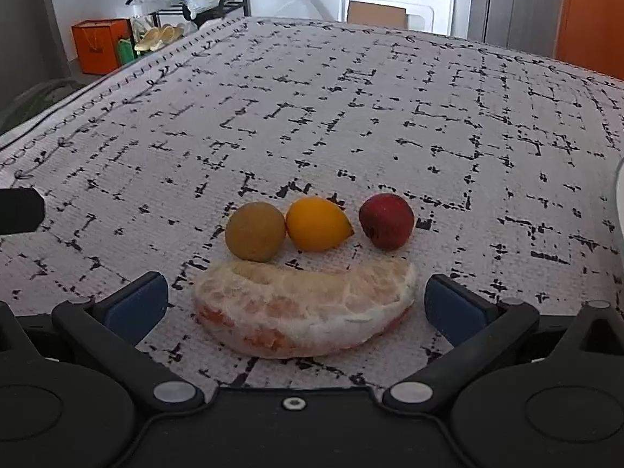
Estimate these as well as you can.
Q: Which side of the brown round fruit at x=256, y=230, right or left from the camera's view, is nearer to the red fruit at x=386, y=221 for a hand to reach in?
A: Right
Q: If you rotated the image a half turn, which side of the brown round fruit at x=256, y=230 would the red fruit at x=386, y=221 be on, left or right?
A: Left
